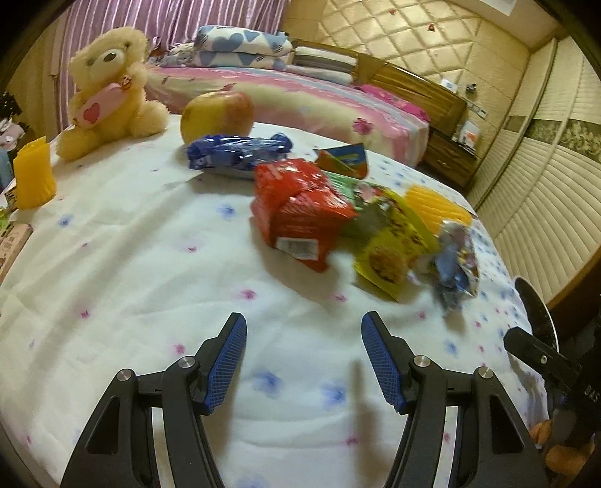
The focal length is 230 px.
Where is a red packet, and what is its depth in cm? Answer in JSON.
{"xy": [301, 210], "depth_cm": 14.4}
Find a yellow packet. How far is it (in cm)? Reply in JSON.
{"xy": [391, 248], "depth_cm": 15.6}
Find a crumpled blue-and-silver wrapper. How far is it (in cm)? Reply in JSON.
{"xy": [456, 259], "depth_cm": 16.0}
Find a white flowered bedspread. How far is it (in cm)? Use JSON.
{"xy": [132, 263], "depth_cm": 13.1}
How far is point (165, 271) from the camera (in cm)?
13.6
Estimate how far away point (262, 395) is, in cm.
10.5
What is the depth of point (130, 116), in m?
0.233
